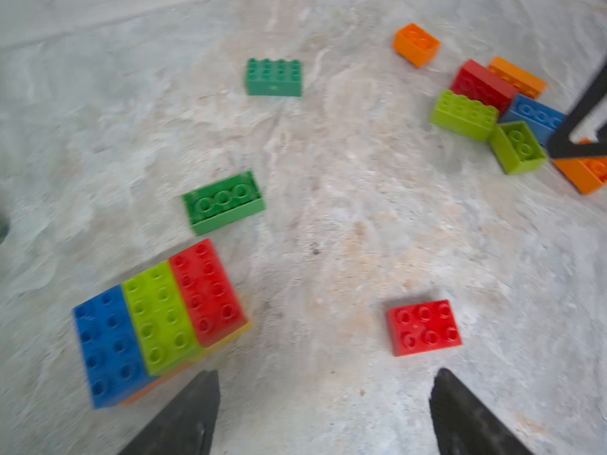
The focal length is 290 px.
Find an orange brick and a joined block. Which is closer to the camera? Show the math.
Orange brick: at (415, 44), depth ≈ 34.9 cm
Joined block: at (513, 142), depth ≈ 29.1 cm
Compare the depths: 29.1 < 34.9
Closer to the camera: joined block
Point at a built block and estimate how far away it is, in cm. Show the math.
Location: (421, 325)
Opposite edges: (389, 333), (455, 321)
Size in pixels = sqrt((455 - 389)^2 + (333 - 321)^2) = 67 px
True size ≈ 4.9 cm
Depth = focal length * true size / size in pixels = 290 * 4.9 / 67 = 21.2 cm
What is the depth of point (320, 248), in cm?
25.2
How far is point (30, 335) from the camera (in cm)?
21.2
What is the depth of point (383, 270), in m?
0.25
